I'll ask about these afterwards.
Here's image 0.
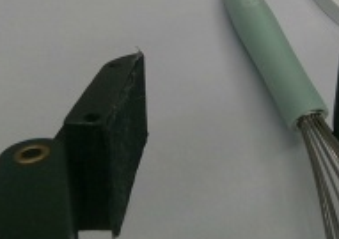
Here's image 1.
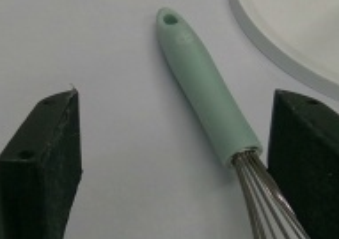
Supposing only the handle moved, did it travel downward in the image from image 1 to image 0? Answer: no
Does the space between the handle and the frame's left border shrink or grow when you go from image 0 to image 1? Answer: shrink
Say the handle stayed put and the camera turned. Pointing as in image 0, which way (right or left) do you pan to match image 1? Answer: right
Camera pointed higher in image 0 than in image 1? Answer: no
